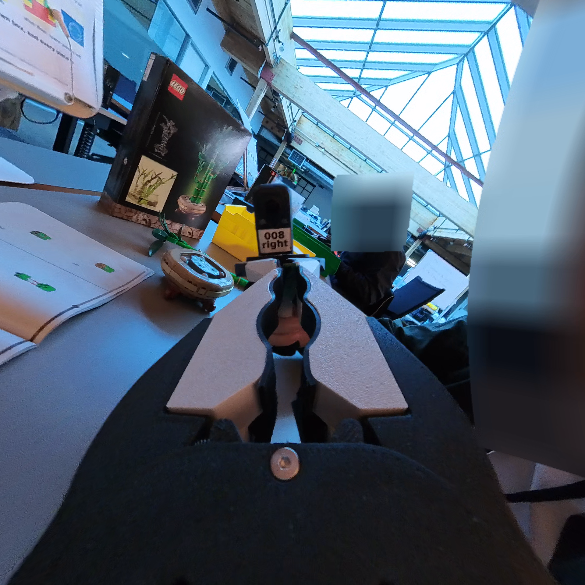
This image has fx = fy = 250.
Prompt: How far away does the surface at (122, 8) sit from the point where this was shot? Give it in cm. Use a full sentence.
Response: The surface at (122, 8) appears at a camera distance of 372.5 cm.

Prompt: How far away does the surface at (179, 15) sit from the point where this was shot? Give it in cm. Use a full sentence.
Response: The surface at (179, 15) appears at a camera distance of 432.5 cm.

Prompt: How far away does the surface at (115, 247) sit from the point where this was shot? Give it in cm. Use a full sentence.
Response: The surface at (115, 247) appears at a camera distance of 36.3 cm.

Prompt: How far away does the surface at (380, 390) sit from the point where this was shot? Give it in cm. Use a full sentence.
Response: The surface at (380, 390) appears at a camera distance of 6.8 cm.

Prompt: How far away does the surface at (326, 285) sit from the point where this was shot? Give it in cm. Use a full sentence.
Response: The surface at (326, 285) appears at a camera distance of 11.5 cm.

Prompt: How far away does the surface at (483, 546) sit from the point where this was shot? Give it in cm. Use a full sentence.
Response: The surface at (483, 546) appears at a camera distance of 4.0 cm.

